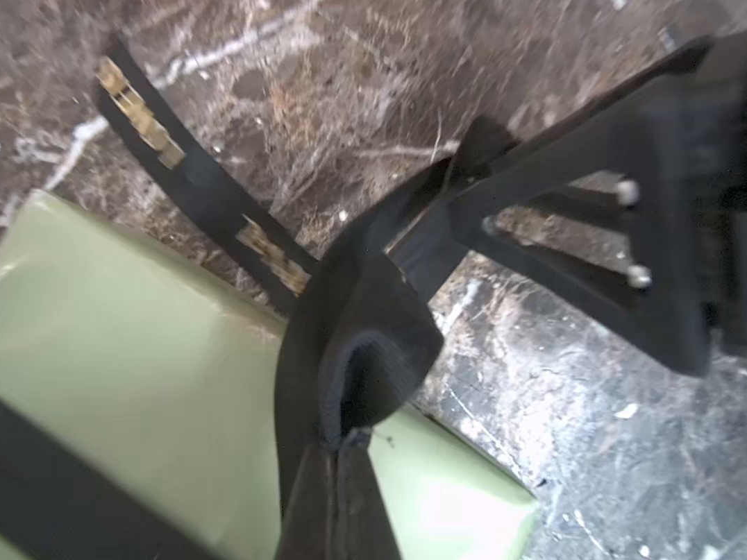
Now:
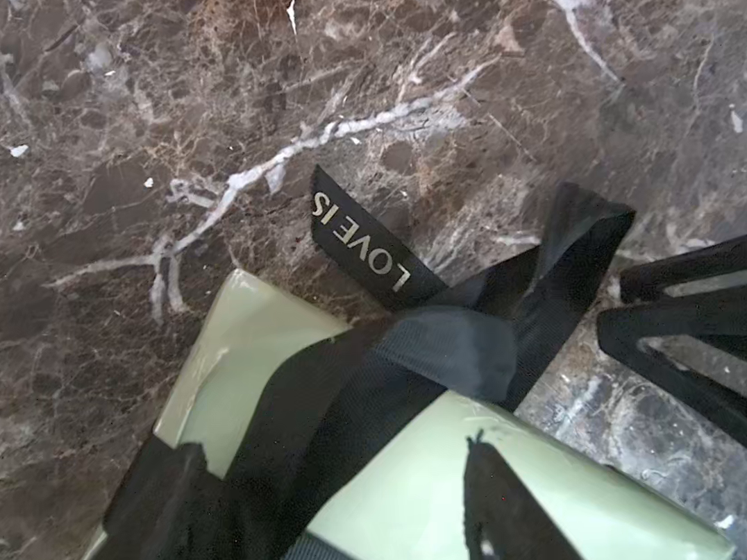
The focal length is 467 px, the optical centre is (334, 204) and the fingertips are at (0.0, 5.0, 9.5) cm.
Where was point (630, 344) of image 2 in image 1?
[476, 228]
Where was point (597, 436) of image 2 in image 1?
[480, 340]
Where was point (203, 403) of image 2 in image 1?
out of view
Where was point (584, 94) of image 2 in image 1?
out of view
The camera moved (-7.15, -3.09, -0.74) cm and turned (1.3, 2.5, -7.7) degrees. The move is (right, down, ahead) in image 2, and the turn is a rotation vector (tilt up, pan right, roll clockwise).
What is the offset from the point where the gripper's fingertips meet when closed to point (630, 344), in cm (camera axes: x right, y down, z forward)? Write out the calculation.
Match in image 1: (476, 228)
Lens distortion: small
With the camera's turn undone = (476, 228) rotated by (-1.3, -2.5, 7.7) degrees = (449, 256)
Shift in x = 449 - 630 = -181 px
Pixels from centre = 449 - 334 = 115 px
Depth = (focal length · move right - pixels from centre · move ahead) / shift = (467 · (-7.15) - 115 · (-0.74)) / (-181) = (-3339.05 - (-85.1)) / (-181) = -3253.95 / (-181) = 18.0 cm
Right of the camera ≈ 11.5 cm
Down from the camera ≈ 5.0 cm
From the fingertips = (right, down, depth) - fingertips = (11.5, 5.0, 18.0) - (0.0, 5.0, 9.5) = (11.5, 0.0, 8.5) cm
Is that point where the fingertips would close? no
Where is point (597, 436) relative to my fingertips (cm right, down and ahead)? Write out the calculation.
Match in image 1: (480, 340)
Lens distortion: small
With the camera's turn undone = (480, 340) rotated by (-1.3, -2.5, 7.7) degrees = (439, 367)
Shift in x = 439 - 597 = -158 px
Pixels from centre = 439 - 334 = 105 px
Depth = (focal length · move right - pixels from centre · move ahead) / shift = (467 · (-7.15) - 105 · (-0.74)) / (-158) = (-3339.05 - (-77.7)) / (-158) = -3261.35 / (-158) = 20.6 cm
Right of the camera ≈ 11.6 cm
Down from the camera ≈ 9.6 cm
From the fingertips = (right, down, depth) - fingertips = (11.6, 9.6, 20.6) - (0.0, 5.0, 9.5) = (11.6, 4.6, 11.1) cm
Is that point where the fingertips would close? no
